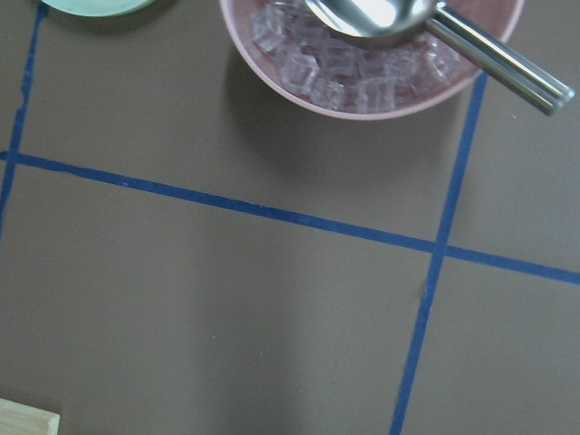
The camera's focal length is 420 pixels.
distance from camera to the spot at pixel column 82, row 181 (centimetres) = 39.0
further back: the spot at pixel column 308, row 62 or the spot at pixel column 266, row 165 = spot at pixel column 266, row 165
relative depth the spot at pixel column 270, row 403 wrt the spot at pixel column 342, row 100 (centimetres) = 6.7
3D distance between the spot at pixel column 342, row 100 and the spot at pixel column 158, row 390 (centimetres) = 30.8
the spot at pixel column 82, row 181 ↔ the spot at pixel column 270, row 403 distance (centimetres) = 26.9
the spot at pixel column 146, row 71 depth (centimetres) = 38.2
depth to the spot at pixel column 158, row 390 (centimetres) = 39.1
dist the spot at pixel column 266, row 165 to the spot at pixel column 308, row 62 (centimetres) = 9.7
